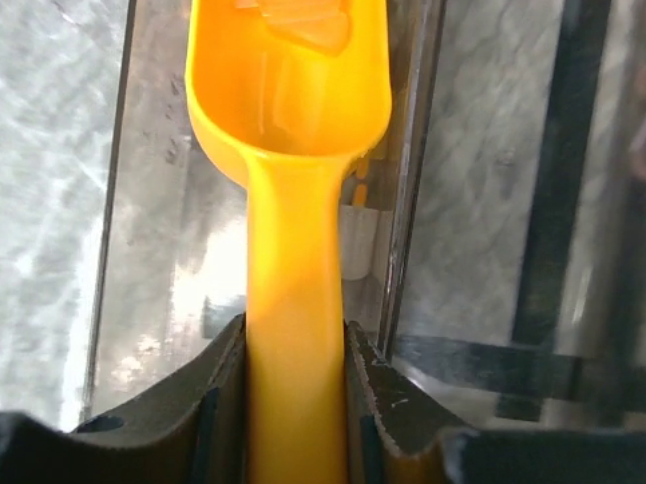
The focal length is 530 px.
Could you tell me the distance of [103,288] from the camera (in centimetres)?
20.6

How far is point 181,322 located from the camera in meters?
0.20

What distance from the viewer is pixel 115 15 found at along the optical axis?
204 millimetres

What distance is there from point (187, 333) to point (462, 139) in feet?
0.42

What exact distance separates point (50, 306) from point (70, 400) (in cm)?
3.9

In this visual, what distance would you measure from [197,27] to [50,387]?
0.15 metres

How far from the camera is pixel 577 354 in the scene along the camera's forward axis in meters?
0.20

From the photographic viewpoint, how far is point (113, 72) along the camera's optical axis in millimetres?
205

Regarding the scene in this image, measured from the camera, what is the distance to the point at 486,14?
0.638 feet

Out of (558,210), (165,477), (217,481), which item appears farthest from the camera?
(558,210)

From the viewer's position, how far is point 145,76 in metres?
0.20

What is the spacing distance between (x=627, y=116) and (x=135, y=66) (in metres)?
0.18

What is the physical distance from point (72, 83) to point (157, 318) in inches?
3.84

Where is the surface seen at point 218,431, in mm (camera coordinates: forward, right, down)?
(88, -18, 32)

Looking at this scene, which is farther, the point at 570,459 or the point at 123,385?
the point at 123,385

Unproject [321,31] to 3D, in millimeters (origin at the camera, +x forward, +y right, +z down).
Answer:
(171, 0, -67)

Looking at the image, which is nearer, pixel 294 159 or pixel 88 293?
pixel 294 159

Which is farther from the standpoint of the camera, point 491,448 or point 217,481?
point 217,481

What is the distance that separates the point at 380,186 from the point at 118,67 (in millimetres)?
111

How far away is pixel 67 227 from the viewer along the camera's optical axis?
0.21 m

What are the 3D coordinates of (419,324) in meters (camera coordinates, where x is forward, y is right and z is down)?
(0.198, 0.037, 0.031)

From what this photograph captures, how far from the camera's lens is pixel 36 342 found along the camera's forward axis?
20.9 cm

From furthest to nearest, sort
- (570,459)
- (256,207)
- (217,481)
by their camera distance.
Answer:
(256,207) > (217,481) > (570,459)
